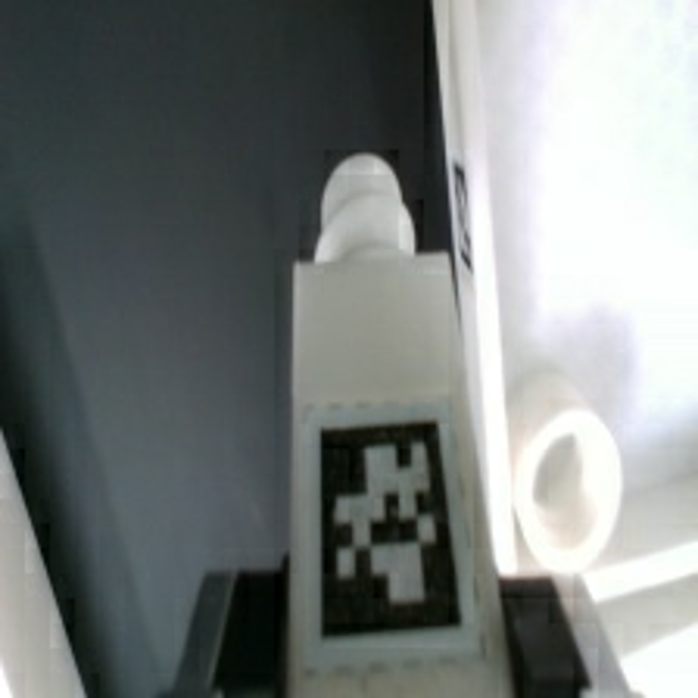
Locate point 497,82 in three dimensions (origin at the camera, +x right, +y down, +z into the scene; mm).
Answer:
(49, -50, 169)

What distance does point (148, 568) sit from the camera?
0.667ft

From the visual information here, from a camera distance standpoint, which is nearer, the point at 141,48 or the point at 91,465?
the point at 141,48

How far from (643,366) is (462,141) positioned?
3.52 inches

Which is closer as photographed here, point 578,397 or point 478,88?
point 478,88

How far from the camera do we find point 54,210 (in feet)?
0.591

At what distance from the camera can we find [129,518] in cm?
20.0

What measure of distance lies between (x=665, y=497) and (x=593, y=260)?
0.058 m

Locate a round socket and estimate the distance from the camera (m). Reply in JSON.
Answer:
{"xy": [568, 484], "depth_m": 0.185}

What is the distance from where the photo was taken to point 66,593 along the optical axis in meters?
0.205

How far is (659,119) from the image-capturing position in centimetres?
17.1

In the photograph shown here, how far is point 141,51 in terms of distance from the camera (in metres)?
0.171

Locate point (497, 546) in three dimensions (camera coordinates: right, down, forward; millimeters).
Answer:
(47, 38, 164)

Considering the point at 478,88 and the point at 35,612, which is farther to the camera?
the point at 35,612

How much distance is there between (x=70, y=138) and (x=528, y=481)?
0.173 m

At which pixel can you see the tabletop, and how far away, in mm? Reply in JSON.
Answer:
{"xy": [593, 219], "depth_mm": 176}

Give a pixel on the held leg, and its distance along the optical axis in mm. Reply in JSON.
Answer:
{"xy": [381, 406], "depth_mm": 77}

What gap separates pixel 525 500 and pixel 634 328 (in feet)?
0.194

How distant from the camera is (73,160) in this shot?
177 millimetres

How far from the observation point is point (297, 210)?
179 millimetres
